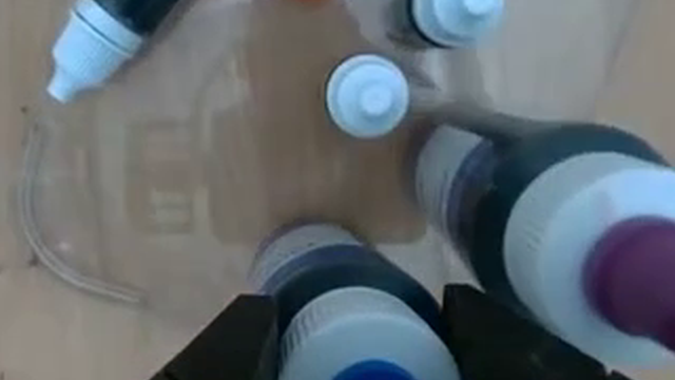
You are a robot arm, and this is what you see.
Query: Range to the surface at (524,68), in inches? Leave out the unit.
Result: 7.2
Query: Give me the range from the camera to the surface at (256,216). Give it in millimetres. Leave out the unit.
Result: 185
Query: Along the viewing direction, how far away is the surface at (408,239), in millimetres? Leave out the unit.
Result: 189
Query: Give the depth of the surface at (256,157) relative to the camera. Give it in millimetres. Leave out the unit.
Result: 182
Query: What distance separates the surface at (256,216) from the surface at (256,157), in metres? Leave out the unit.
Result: 0.016
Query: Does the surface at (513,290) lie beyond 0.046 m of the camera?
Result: yep
